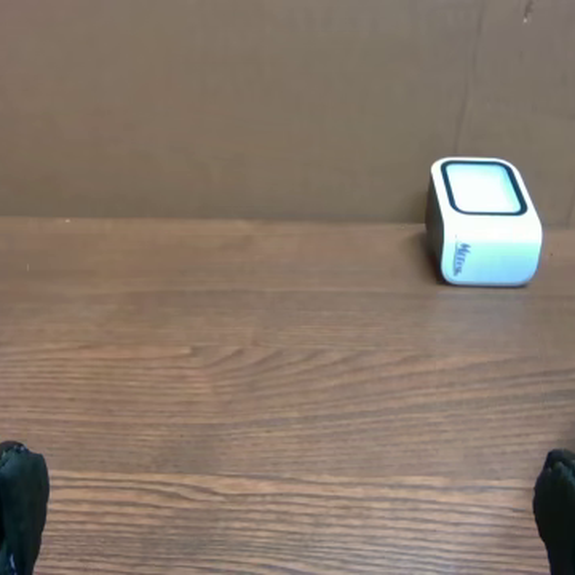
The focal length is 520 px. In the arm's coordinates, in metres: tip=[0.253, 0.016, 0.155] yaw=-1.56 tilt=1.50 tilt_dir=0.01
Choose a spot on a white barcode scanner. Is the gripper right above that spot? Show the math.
White barcode scanner: pixel (483, 224)
Spot straight below the gripper: below the picture
Gap right in the picture ≈ 0.182 m
Gap up in the picture ≈ 0.374 m
Picture right, in the arm's axes = (cos(yaw), sin(yaw)) = (cos(-1.56), sin(-1.56)) = (0.011, -1.000)
Picture up, in the arm's axes = (-sin(yaw), cos(yaw)) = (1.000, 0.011)
Move = gap right · picture right + gap up · picture up = 0.182 · (0.011, -1.000) + 0.374 · (1.000, 0.011) = (0.376, -0.178) m
Goal = tip + move = (0.253, 0.016) + (0.376, -0.178) = (0.629, -0.162) m
Length of the move = √(0.376² + (-0.178)²) = 0.416 m
Lined up (within 0.02 m)? 0.416 ≥ 0.02, so no
